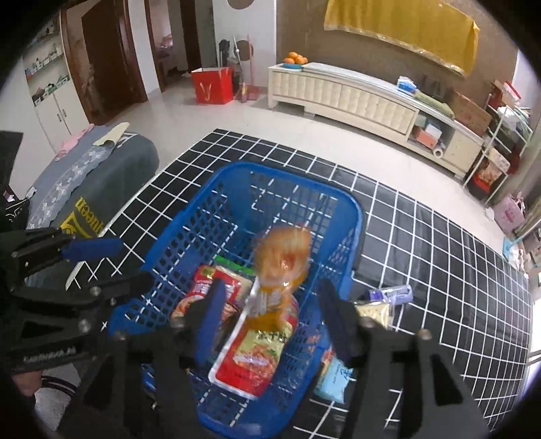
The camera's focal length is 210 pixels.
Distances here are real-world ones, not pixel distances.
distance from point (353,60) to point (142,96): 2.46 meters
nearer item, point (353,60) vs point (142,96): Point (353,60)
point (227,76) depth: 1.42 meters
camera-to-point (141,122) distance: 1.54 meters
depth reading for point (366,164): 1.15 meters
point (329,145) depth from viewpoint: 1.24 meters
estimated depth of point (425,300): 0.29 meters
